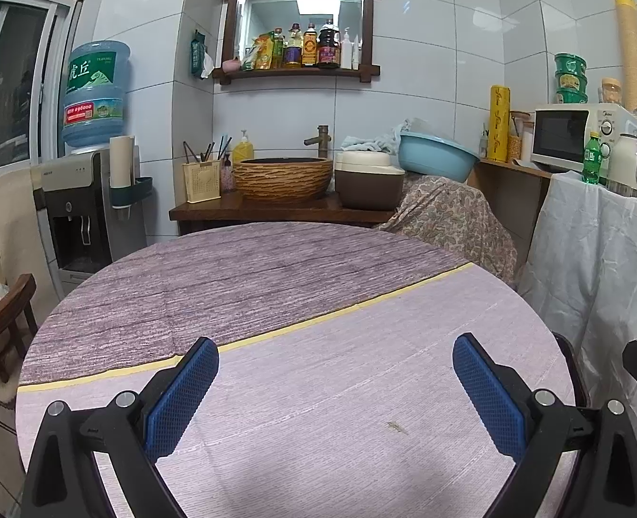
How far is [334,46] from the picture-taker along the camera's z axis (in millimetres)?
996

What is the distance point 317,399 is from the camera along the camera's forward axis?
246mm

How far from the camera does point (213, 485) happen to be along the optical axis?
15.6 centimetres

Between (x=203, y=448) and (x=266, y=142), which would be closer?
(x=203, y=448)

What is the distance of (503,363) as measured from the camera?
0.273m

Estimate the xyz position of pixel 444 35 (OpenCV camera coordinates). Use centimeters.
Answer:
(59.4, -108.8, 101.3)

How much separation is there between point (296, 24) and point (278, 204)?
0.853 meters

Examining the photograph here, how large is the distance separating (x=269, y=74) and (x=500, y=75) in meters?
1.160

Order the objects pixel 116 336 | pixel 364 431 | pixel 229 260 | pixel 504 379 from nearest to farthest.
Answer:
pixel 504 379, pixel 364 431, pixel 116 336, pixel 229 260

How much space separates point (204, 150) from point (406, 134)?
2.846ft

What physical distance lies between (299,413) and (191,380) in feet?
0.579

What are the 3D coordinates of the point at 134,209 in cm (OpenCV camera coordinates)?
(-68.4, -17.8, 92.0)

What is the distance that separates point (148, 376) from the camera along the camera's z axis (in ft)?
0.820

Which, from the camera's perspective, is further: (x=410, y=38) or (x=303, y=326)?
(x=410, y=38)

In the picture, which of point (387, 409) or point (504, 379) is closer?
point (504, 379)

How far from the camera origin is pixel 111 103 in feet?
2.332

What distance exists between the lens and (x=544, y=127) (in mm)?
768

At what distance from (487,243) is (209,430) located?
40.69 inches

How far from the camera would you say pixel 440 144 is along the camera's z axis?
0.891m

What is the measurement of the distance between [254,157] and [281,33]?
23.91 inches

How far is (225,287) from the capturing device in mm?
431

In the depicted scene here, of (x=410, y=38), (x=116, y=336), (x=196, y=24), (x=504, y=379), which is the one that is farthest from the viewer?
(x=410, y=38)

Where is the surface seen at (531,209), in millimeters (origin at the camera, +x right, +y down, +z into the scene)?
(906, -211, 997)
